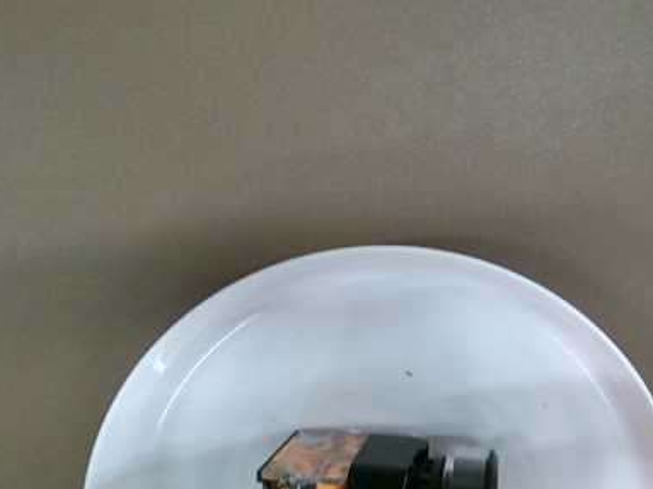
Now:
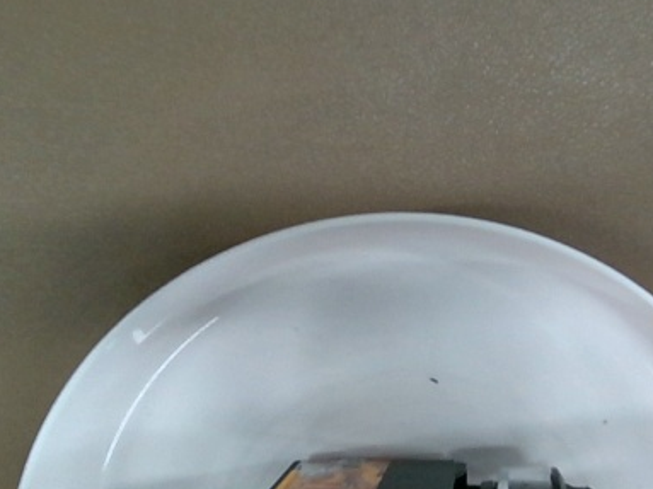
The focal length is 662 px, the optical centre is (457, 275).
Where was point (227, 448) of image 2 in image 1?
[248, 428]
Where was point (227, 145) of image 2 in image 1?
[246, 193]
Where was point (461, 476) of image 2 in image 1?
[422, 450]
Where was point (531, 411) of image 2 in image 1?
[485, 397]
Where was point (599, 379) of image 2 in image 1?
[538, 371]
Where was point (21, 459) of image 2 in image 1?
[87, 438]
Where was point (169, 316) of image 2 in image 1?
[204, 326]
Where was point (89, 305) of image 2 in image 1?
[139, 318]
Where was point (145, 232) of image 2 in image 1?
[183, 261]
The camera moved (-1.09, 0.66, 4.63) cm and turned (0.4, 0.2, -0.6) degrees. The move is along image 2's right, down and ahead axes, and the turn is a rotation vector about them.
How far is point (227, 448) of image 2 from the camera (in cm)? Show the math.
Match in image 1: (248, 428)
Lens distortion: small
With the camera's turn undone = (248, 428) rotated by (-0.4, -0.2, 0.6) degrees = (243, 431)
Shift in y = 431 - 448 = -17 px
Pixels from centre = 431 - 275 = 156 px
Depth = (focal length · move down - pixels from centre · move ahead) / shift = (662 · 0.66 - 156 · 4.63) / (-17) = (436.92 - 722.28) / (-17) = -285.36 / (-17) = 16.8 cm
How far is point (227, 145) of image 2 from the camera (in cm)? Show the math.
Match in image 1: (246, 193)
Lens distortion: small
With the camera's turn undone = (246, 193) rotated by (-0.4, -0.2, 0.6) degrees = (244, 195)
Shift in y = 195 - 145 = 50 px
Pixels from centre = 195 - 275 = -80 px
Depth = (focal length · move down - pixels from centre · move ahead) / shift = (662 · 0.66 - (-80) · 4.63) / 50 = (436.92 - (-370.4)) / 50 = 807.32 / 50 = 16.1 cm
